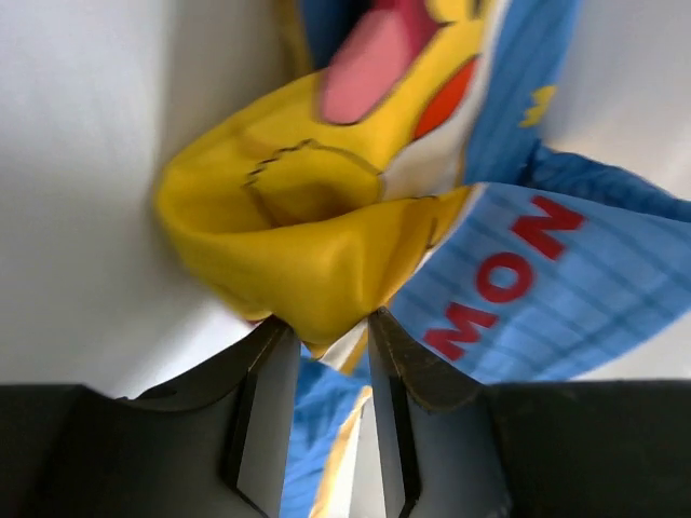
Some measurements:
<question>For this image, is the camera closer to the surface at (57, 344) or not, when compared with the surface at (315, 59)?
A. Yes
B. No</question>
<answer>A</answer>
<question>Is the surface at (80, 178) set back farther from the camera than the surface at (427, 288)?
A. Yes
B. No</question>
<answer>B</answer>
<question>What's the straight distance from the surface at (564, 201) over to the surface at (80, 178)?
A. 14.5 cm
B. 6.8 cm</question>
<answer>A</answer>
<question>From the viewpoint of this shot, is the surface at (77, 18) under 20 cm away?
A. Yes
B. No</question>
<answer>A</answer>
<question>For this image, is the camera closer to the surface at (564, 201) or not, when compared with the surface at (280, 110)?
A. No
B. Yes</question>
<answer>A</answer>
